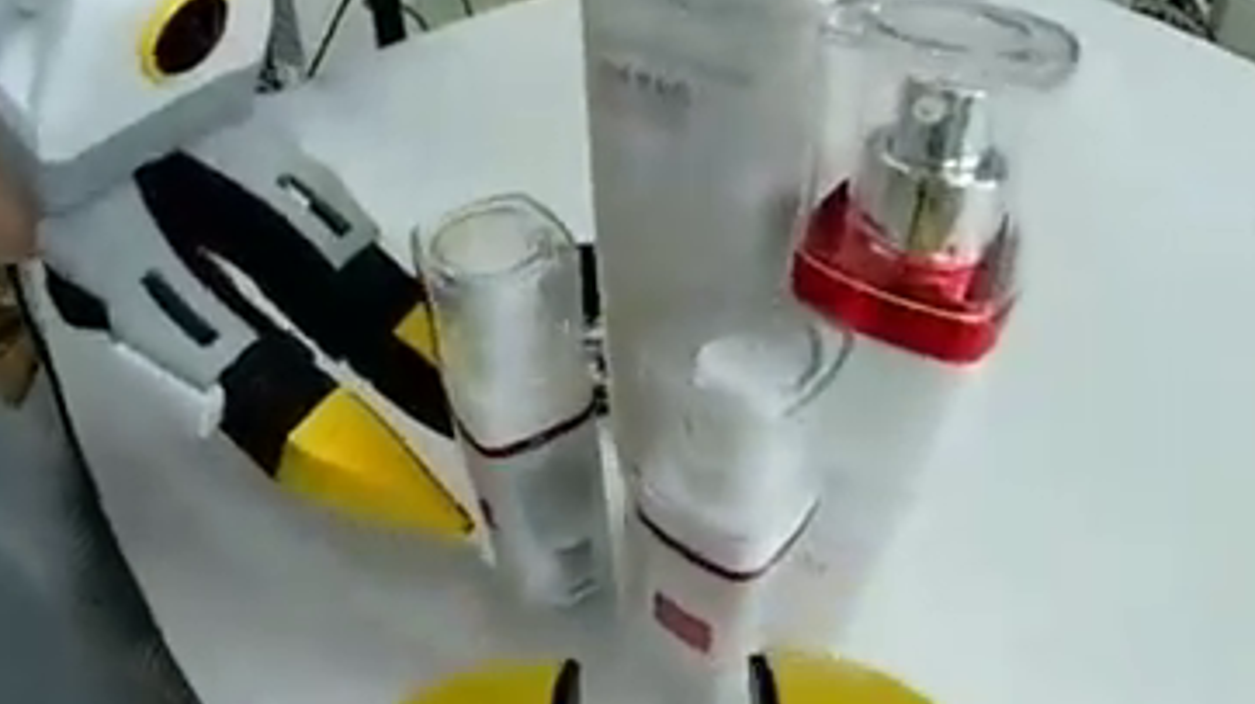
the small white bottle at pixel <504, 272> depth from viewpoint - 13.1 cm
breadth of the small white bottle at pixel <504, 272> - 3.1 cm
